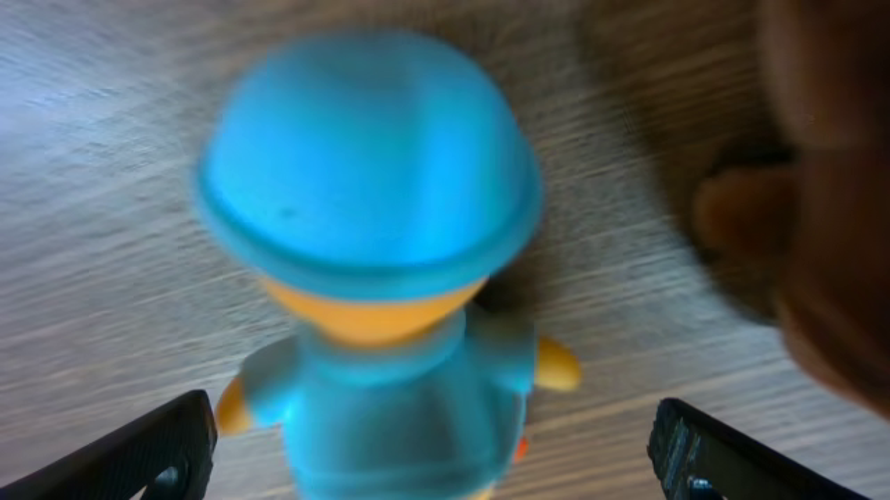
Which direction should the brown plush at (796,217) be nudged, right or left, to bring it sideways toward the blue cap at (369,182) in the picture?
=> left
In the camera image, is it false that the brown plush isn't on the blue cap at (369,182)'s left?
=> no
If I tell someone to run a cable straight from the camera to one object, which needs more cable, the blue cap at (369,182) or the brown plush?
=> the brown plush
